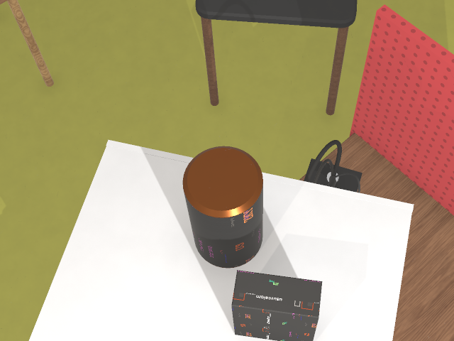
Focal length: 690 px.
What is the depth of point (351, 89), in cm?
229.7
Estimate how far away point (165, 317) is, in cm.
63.6
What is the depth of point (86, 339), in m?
0.63
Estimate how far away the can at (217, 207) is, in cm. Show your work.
True span ≈ 6.4 cm
Opposite edges: (187, 207), (262, 207)
Span in the image = 262 - 187 = 75 px
Depth = focal length * true span / span in the image = 690 * 6.4 / 75 = 58.9 cm
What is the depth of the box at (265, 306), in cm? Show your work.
True span ≈ 6.9 cm
Opposite edges: (232, 302), (319, 313)
Span in the image = sqrt((319 - 232)^2 + (313 - 302)^2) = 88 px
Depth = focal length * true span / span in the image = 690 * 6.9 / 88 = 54.1 cm
